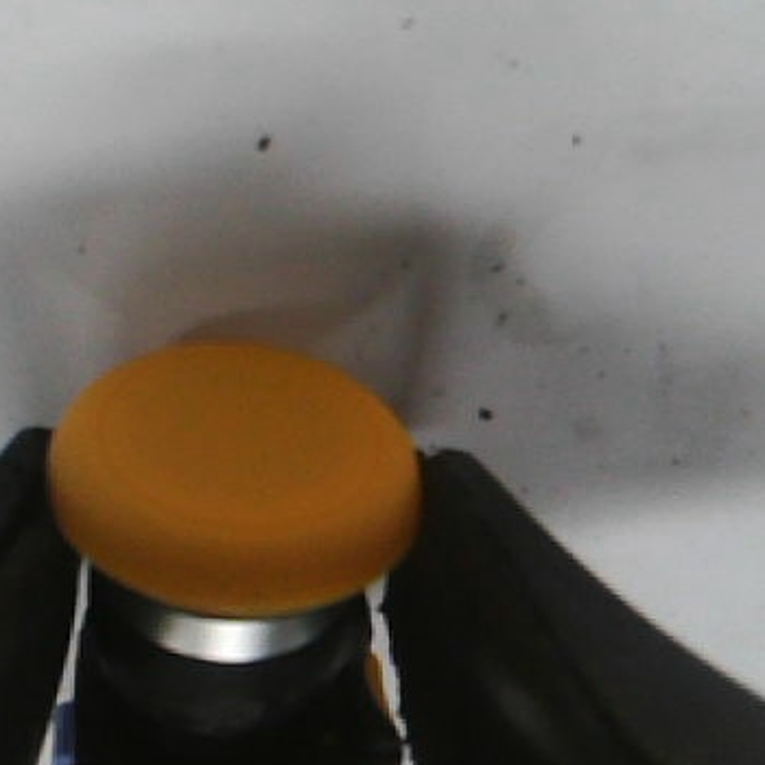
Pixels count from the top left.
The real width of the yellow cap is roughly 3.6 cm.
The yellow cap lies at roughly 10.2 cm from the camera.
